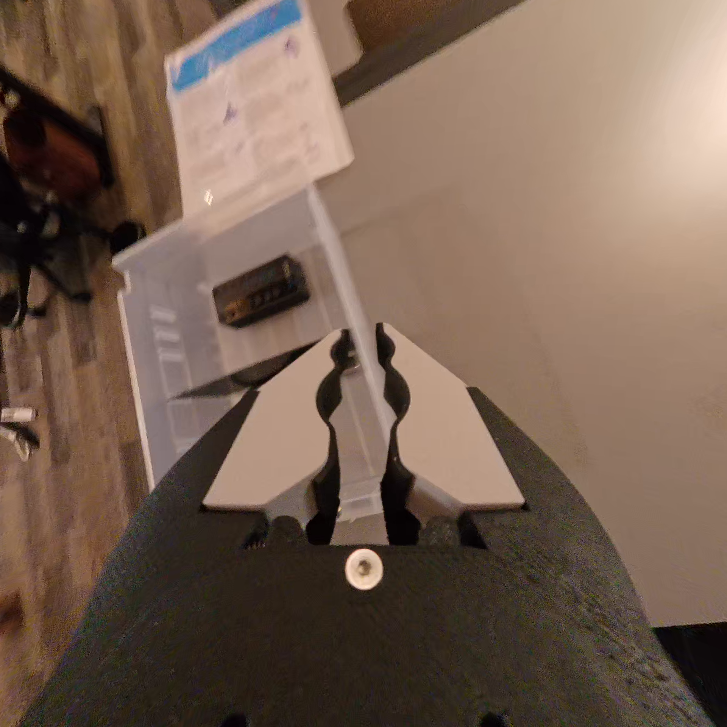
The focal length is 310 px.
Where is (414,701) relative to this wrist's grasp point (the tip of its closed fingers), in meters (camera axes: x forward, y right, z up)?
(-0.114, 0.006, -0.058)

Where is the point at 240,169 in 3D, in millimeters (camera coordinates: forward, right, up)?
(385, -155, 244)

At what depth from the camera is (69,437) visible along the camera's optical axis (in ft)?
5.482

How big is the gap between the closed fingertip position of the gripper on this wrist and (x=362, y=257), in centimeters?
20.6

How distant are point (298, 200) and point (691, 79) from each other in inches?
13.83

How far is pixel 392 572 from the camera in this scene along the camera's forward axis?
0.164 ft

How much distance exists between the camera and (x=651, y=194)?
0.261 metres

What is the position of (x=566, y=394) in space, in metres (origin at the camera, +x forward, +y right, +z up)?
(0.266, 0.177, -0.027)

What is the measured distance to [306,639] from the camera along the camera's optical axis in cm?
4.3

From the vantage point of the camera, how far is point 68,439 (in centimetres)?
167.3

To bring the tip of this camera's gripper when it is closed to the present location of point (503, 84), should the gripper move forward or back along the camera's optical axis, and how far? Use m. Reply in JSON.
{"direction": "forward", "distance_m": 0.152}

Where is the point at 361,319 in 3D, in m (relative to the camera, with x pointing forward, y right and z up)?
(0.321, -0.003, 0.046)

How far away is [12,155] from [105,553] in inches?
83.41

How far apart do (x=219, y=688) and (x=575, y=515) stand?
0.067 metres

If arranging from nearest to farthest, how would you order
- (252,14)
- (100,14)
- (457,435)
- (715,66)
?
(457,435), (715,66), (252,14), (100,14)

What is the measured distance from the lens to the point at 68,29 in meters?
2.013

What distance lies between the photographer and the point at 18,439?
1740 millimetres

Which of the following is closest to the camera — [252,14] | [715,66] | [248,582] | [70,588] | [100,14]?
[248,582]

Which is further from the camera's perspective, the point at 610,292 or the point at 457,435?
the point at 610,292

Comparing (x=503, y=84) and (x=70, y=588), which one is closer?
(x=503, y=84)

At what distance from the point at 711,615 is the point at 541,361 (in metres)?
0.217

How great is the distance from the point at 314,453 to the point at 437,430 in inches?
1.29

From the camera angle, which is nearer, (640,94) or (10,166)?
(640,94)

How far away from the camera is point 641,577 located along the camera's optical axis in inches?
9.45

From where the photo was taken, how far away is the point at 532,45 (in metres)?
0.301

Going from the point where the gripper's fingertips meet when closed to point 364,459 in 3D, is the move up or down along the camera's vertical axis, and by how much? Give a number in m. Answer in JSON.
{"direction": "down", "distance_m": 0.114}

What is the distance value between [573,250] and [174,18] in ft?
8.763
